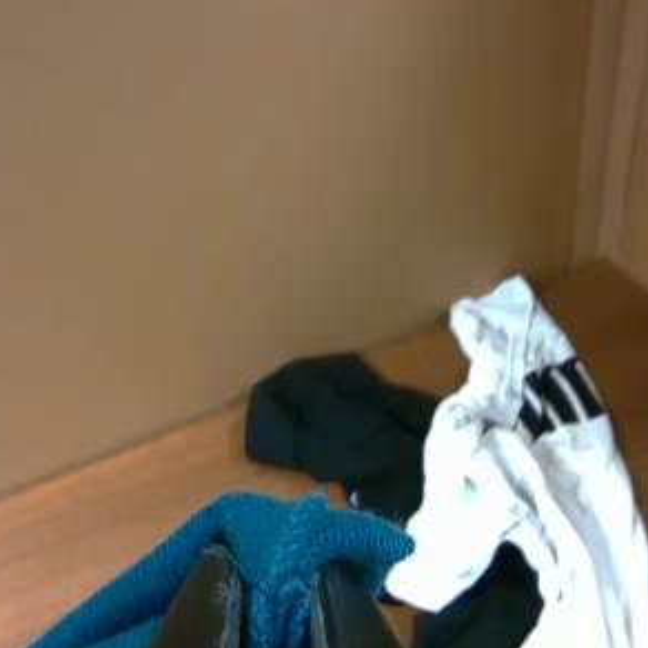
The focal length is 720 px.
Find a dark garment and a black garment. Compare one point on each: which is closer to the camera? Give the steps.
Dark garment: at (340, 424), depth: about 74.2 cm
Black garment: at (467, 638), depth: about 55.0 cm
Depths: 55.0 < 74.2
Closer to the camera: black garment
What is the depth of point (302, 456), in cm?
72.5
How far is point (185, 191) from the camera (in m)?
0.67
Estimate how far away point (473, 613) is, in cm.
57.2
